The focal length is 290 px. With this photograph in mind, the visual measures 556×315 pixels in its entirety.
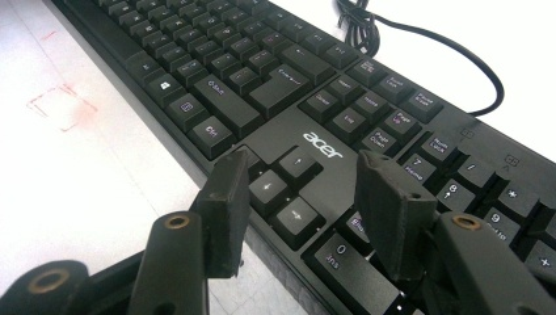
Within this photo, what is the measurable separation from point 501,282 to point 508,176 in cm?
11.0

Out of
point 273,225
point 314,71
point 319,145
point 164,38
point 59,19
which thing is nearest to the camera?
point 273,225

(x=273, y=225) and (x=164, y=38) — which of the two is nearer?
(x=273, y=225)

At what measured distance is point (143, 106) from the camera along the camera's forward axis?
18.1cm

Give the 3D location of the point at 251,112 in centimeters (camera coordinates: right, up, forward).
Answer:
(-1.4, 2.4, 15.4)

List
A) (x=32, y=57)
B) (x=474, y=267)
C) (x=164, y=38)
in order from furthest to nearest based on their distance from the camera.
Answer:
1. (x=32, y=57)
2. (x=164, y=38)
3. (x=474, y=267)

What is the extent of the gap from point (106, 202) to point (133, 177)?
1.8cm

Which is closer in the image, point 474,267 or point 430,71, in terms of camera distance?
point 474,267

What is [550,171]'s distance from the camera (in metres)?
0.14

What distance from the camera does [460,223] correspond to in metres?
0.06

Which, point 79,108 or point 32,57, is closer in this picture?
point 79,108

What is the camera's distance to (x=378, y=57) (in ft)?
0.71

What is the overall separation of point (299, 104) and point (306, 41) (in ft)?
0.18

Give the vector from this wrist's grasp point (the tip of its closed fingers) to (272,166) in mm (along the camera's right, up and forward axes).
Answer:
(-11, 2, 26)

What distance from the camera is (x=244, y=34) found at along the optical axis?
19.8 centimetres

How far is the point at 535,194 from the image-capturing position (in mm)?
124

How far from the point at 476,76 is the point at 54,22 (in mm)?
343

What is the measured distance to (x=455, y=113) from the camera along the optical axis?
0.511 ft

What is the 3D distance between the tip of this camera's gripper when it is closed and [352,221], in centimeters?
3.1

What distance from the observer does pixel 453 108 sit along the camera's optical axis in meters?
0.16

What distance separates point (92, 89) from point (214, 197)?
0.573 feet

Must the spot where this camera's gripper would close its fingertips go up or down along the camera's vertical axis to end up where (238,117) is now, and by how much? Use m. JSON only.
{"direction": "up", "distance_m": 0.028}

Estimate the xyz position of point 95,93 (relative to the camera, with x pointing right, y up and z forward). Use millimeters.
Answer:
(-124, 43, 192)

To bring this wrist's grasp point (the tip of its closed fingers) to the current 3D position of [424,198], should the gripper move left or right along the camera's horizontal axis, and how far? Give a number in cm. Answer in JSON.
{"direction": "right", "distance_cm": 2.6}

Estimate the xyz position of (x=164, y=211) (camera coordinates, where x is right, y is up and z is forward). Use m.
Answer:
(-0.057, -0.028, 0.143)

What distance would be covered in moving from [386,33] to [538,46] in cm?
12.2

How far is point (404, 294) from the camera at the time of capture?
0.10 meters
